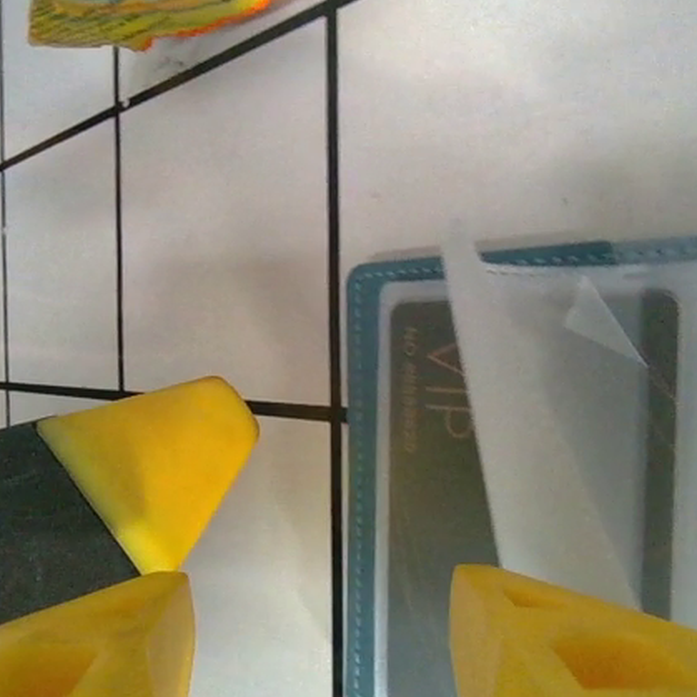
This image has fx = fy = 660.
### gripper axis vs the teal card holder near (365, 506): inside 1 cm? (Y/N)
N

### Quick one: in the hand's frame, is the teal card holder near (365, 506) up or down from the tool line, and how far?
down: 2.7 cm

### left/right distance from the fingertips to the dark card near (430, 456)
right: 2.5 cm

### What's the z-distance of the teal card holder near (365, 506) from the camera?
15.5 cm

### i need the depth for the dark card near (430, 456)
14.0 cm

